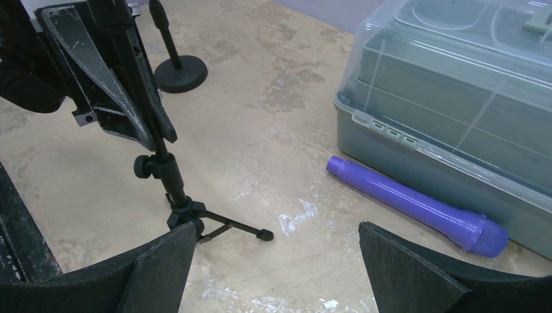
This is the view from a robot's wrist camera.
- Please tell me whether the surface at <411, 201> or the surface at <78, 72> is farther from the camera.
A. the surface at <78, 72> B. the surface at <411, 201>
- B
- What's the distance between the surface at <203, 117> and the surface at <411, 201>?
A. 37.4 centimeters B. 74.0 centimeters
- A
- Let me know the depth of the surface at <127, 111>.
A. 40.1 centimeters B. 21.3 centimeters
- B
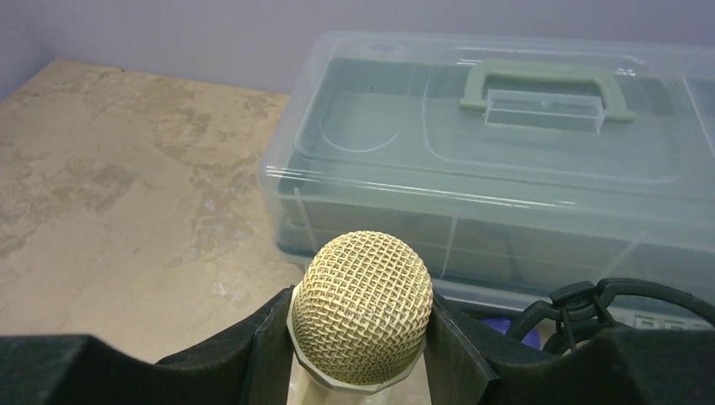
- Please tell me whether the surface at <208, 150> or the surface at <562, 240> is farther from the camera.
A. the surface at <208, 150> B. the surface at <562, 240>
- A
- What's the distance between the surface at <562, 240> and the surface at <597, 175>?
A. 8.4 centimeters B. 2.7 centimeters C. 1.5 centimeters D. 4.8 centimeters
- D
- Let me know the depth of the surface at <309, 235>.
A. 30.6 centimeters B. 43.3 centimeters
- A
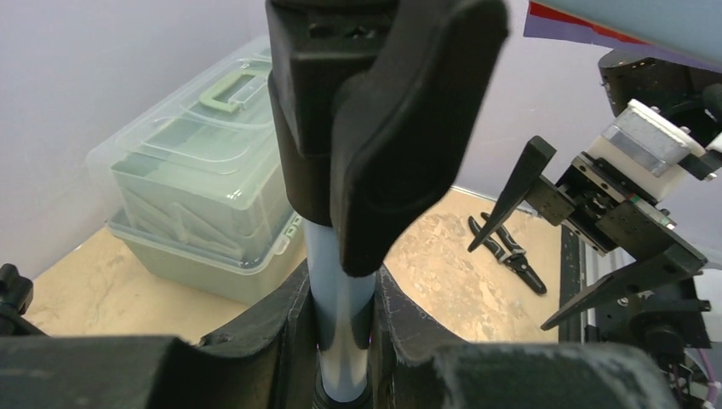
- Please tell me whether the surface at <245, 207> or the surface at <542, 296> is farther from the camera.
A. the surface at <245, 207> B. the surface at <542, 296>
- B
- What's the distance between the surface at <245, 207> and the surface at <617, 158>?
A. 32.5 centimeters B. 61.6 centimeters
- A
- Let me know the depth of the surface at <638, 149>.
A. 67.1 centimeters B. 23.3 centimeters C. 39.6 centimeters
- B
